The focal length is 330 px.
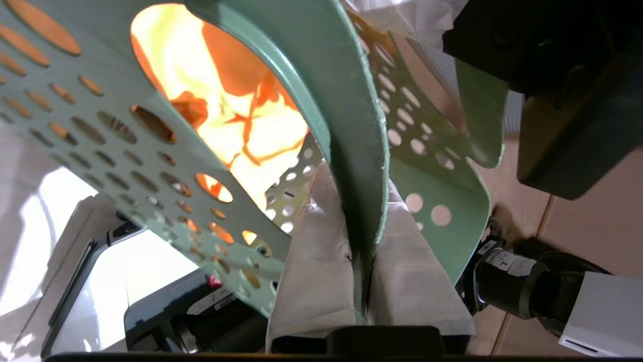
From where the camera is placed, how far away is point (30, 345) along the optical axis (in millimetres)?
447

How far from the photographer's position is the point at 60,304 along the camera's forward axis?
45.1 centimetres

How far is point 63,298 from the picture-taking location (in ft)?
1.478

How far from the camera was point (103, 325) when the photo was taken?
1.546ft

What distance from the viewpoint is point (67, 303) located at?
44.7cm

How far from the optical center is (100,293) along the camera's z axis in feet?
1.522
